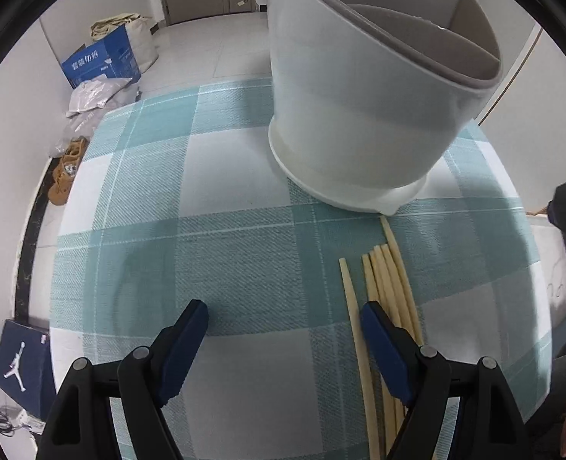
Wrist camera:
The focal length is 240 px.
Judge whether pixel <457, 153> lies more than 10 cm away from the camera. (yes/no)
Yes
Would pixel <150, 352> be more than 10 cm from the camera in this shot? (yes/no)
No
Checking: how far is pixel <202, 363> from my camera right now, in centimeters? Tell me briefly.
11.2 cm, roughly.
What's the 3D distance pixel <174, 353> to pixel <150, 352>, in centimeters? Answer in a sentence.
The distance is about 0.9 cm.
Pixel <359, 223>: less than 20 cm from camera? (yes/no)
Yes
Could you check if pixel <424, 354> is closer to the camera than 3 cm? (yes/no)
No
